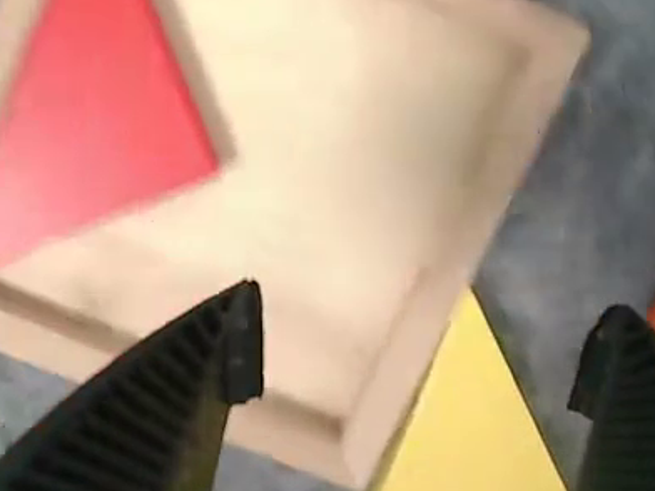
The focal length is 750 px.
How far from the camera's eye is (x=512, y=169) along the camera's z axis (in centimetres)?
16.9

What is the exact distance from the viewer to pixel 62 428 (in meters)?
0.09

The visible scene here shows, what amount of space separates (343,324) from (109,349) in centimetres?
5.7

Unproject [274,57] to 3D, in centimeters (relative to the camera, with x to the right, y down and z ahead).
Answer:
(-1.2, -4.3, 17.0)

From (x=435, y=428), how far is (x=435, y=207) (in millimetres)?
54

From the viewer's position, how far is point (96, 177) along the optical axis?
17.3cm

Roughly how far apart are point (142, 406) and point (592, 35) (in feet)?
0.44

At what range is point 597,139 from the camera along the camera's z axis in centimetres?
17.9

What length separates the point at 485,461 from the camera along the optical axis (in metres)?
0.19

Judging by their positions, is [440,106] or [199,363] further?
[440,106]

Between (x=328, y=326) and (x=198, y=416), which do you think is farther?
(x=328, y=326)

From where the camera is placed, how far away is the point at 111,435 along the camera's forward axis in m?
0.09

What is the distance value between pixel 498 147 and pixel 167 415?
0.10m

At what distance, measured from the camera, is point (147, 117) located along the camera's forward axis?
170 millimetres

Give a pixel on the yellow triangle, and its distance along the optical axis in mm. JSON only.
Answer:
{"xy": [467, 456], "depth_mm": 191}

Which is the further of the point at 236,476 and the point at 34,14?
the point at 236,476

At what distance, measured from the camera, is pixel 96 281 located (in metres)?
0.18

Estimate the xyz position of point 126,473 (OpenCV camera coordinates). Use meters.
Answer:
(-0.023, 0.026, 0.088)
